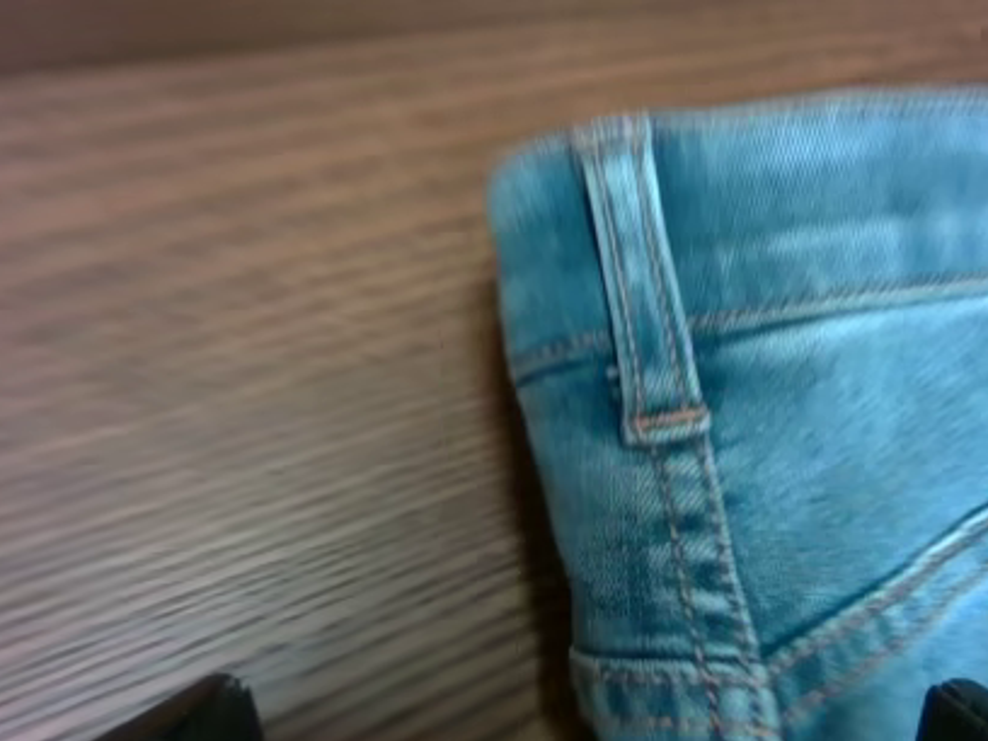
- If this photo were mirrored left to right, would the waistband at (865, 197) end up on the right half?
[a] yes
[b] no
- b
- If this photo were printed as a transparency, would the denim at (817, 364) appear on the right or left when viewed face-up?
[a] right
[b] left
- a
- If the image is read out row by row starting from the top, is the denim at (817, 364) reached before the waistband at (865, 197)?
[a] yes
[b] no
- b
- Would at least one of these be false in the camera view: 'the waistband at (865, 197) is left of the gripper', 'the gripper is right of the waistband at (865, 197)'?
[a] yes
[b] no
- a
